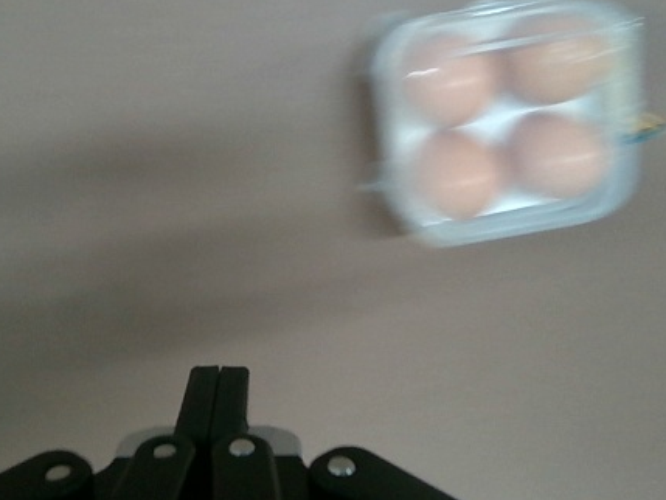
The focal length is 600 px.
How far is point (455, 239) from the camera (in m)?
0.306
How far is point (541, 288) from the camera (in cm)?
32.5
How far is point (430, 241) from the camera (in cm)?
31.5
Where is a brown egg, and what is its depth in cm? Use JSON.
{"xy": [558, 151], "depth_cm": 27.1}
